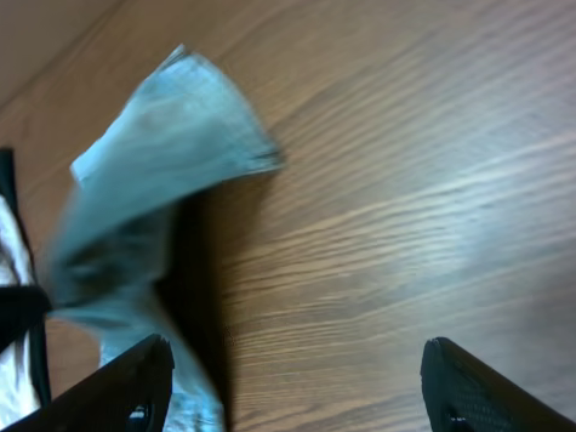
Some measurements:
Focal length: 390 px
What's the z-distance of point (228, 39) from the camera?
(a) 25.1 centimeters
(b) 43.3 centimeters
b

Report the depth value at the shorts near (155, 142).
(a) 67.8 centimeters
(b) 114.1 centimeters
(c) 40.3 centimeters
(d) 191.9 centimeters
c

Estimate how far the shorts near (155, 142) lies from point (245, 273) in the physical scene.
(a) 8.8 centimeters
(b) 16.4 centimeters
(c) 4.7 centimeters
b

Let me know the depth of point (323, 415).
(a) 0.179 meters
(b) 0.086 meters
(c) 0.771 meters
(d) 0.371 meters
d

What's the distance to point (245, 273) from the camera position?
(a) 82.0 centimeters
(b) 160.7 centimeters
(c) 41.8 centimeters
c

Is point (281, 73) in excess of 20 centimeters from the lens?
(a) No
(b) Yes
b

